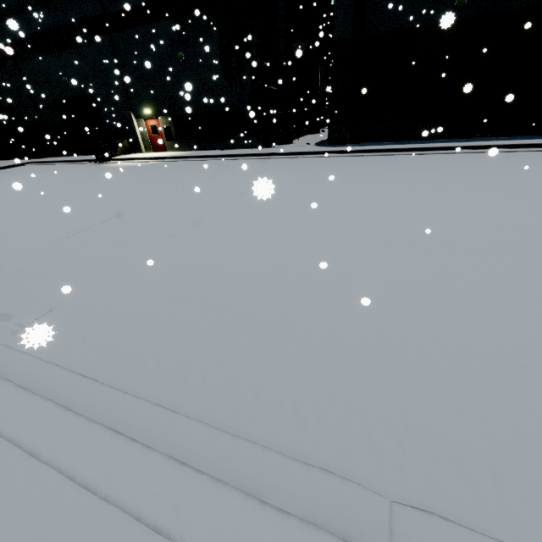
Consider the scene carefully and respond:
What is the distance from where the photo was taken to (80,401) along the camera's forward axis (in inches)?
107

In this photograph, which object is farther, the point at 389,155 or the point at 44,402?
the point at 389,155

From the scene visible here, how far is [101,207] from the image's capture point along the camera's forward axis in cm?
950

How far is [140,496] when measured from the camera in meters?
1.81

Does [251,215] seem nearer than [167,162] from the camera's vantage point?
Yes

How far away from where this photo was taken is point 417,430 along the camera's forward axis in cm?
231

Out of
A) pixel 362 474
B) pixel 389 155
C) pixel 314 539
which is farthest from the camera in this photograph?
pixel 389 155

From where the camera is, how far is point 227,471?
6.85 ft

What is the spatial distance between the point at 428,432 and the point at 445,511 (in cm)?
54

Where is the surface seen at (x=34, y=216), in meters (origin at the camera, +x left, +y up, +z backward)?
(8.11, 1.87, -9.29)

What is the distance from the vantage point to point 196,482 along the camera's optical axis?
6.12ft

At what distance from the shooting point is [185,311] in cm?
399

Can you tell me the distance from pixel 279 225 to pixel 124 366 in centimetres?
450

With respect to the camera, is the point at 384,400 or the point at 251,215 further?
the point at 251,215

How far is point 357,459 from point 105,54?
26.7 meters

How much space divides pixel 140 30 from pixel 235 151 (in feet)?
31.9

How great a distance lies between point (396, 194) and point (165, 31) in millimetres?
18733

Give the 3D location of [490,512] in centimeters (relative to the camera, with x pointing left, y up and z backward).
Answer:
(-148, -163, -182)

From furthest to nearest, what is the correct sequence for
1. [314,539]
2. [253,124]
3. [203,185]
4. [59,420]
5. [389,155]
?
1. [253,124]
2. [389,155]
3. [203,185]
4. [59,420]
5. [314,539]

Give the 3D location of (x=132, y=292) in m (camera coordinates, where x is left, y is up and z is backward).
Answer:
(2.33, -0.36, -4.57)

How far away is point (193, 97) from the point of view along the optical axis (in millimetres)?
18438

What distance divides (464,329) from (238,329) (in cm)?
275

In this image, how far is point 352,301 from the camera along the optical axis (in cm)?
385
